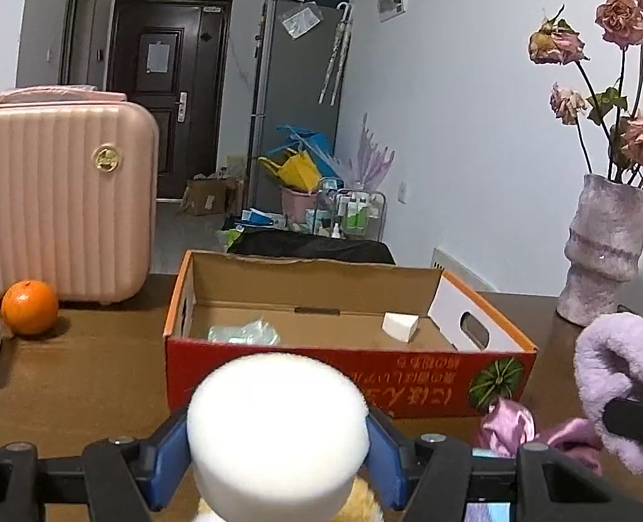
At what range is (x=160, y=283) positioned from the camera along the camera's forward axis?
61.5 cm

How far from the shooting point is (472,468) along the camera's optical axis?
92 mm

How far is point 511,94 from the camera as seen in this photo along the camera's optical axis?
129.0 centimetres

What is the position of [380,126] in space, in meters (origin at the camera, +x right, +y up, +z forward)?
(0.309, 0.695, 2.358)

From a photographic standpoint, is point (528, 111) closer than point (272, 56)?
Yes

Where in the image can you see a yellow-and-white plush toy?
(345, 517)

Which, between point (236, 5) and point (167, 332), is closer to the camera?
point (167, 332)

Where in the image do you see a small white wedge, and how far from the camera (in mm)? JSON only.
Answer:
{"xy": [401, 326], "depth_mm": 547}

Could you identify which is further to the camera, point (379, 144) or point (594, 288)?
point (379, 144)

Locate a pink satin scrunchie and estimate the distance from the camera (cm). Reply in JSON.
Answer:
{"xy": [507, 427], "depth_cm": 31.7}

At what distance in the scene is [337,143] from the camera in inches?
120.88

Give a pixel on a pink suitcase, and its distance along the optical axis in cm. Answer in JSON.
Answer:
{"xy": [37, 196], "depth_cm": 44.7}

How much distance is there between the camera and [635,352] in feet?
0.663

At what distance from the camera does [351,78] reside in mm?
2844

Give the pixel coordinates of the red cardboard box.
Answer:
(345, 348)

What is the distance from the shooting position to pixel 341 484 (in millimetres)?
116

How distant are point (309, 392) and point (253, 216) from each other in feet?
9.777

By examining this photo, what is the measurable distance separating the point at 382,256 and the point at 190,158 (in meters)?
3.798

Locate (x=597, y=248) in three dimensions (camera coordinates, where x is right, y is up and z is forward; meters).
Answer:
(0.434, 0.029, 0.649)

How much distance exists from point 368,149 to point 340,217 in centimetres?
55.9

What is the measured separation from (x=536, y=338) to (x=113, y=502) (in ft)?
2.134

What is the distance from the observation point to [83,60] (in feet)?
11.231

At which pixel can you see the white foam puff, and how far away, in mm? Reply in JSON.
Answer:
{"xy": [279, 438], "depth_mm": 117}
